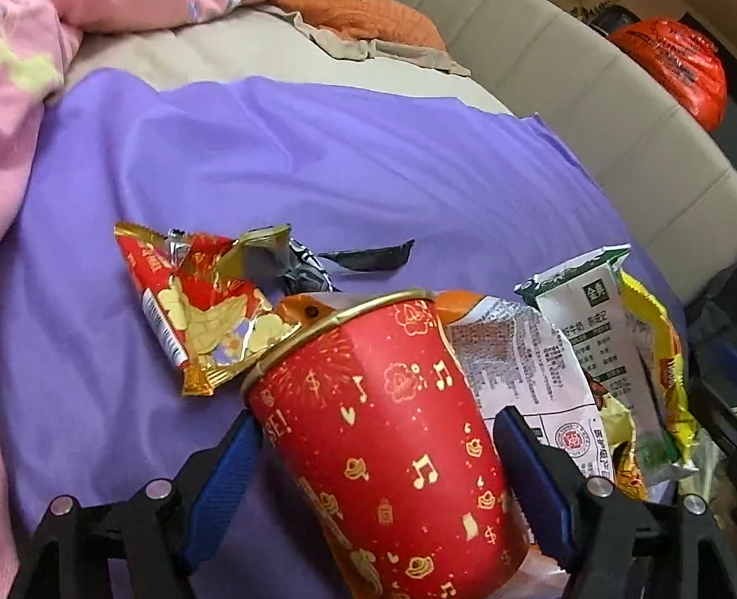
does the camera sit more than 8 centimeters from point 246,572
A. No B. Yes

B. Yes

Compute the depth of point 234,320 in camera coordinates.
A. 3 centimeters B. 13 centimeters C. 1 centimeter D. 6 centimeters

B. 13 centimeters

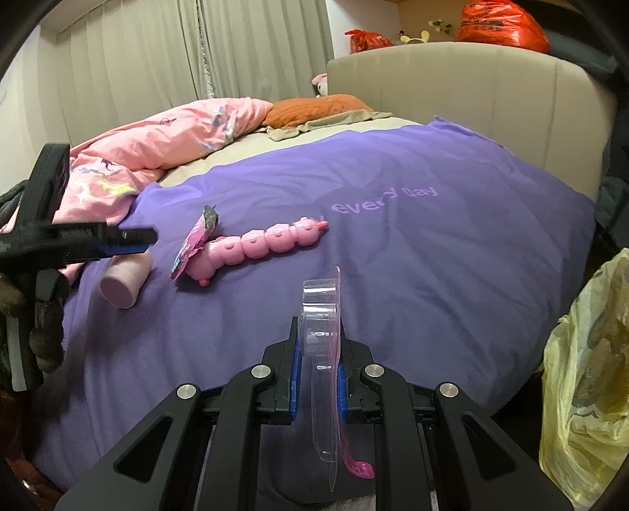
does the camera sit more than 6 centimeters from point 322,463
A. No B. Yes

B. Yes

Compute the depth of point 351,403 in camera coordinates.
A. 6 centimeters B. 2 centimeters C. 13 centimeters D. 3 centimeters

A. 6 centimeters

